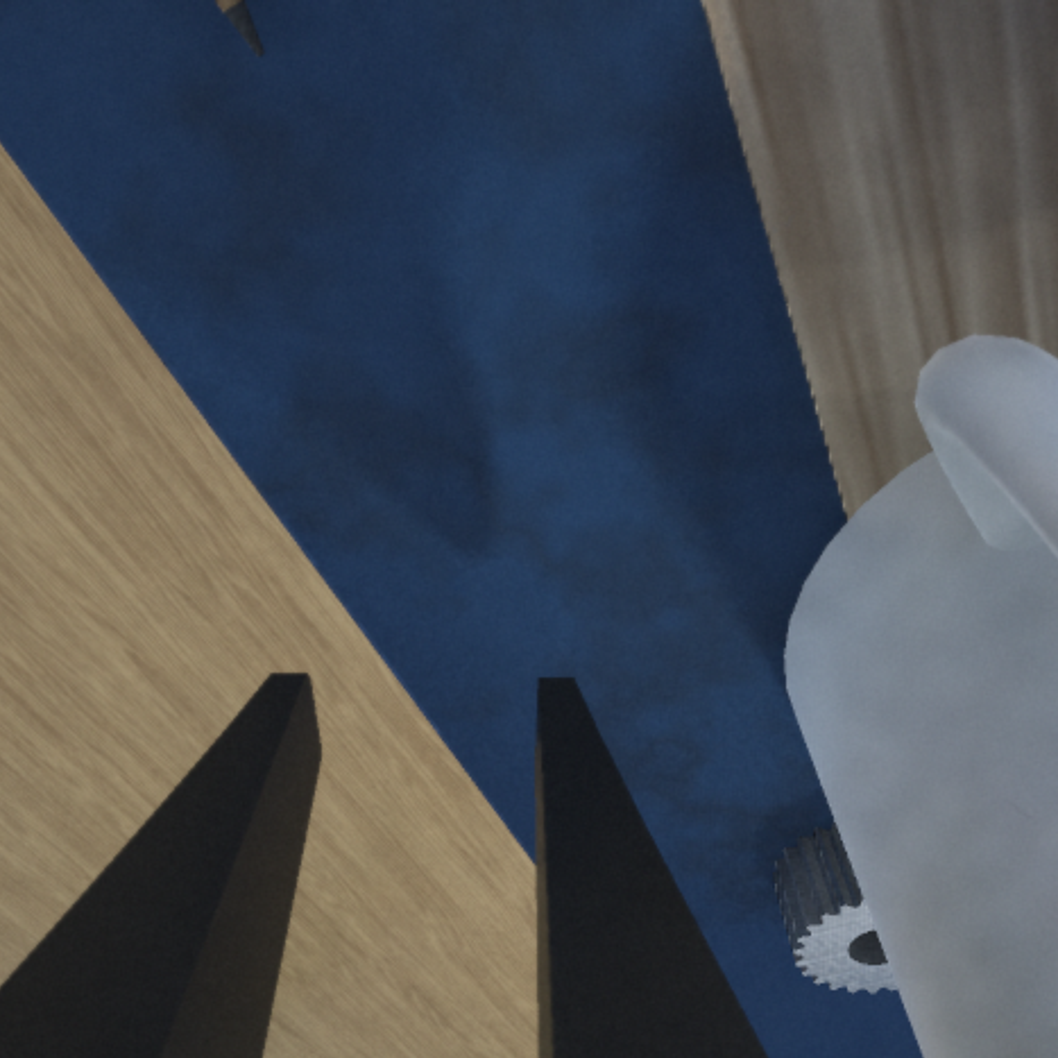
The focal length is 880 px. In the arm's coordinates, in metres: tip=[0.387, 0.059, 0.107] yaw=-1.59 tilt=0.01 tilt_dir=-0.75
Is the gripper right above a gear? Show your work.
Gear: pixel (830, 916)
Spot straight below the gripper: (439, 597)
Offset right in the picture ~ 0.071 m
Offset up in the picture ~ -0.060 m
Picture right, in the arm's axes = (cos(yaw), sin(yaw)) = (cos(-1.59), sin(-1.59)) = (-0.019, -1.000)
Picture up, in the arm's axes = (-sin(yaw), cos(yaw)) = (1.000, -0.019)
Move = offset right * picture right + offset up * picture up = 0.071 * (-0.019, -1.000) + (-0.060) * (1.000, -0.019) = (-0.061, -0.070) m
Target = tip + move = (0.387, 0.059) + (-0.061, -0.070) = (0.326, -0.011) m
Length of the move = sqrt((-0.061)**2 + (-0.070)**2) = 0.093 m
Lined up (within 0.02 m)? 0.093 >= 0.02, so no
